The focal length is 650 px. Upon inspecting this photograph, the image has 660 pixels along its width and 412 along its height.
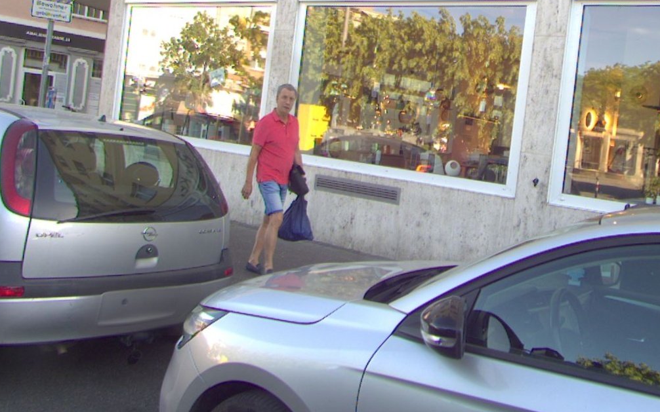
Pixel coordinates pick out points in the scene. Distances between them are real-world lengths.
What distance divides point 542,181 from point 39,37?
2462 centimetres

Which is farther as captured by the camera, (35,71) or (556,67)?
(35,71)

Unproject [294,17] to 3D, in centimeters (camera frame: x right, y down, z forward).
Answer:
(-44, -231, 826)

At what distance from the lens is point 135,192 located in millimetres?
4264

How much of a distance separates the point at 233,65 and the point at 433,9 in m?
9.15

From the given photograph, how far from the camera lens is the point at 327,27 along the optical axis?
339 inches

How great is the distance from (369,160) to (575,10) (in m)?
2.98

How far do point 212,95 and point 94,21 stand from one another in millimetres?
19556

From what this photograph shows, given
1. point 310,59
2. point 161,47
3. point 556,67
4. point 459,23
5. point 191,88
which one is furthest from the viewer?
point 459,23

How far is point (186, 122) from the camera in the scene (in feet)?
33.0

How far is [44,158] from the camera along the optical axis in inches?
143

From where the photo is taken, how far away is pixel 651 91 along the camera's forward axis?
10378 millimetres

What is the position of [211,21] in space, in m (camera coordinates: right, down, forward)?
(-2.06, -3.17, 11.78)

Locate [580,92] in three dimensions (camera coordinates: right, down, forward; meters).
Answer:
(2.55, -1.11, 6.27)

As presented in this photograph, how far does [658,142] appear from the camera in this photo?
34.5ft

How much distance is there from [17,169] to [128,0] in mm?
7578

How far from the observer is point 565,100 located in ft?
19.9

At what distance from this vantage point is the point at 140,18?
10693mm

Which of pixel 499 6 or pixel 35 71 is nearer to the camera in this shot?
pixel 499 6

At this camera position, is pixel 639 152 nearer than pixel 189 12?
Yes

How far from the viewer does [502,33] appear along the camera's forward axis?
1103 centimetres

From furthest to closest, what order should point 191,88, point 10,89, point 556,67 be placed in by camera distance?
point 10,89 → point 191,88 → point 556,67

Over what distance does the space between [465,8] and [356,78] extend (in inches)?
513
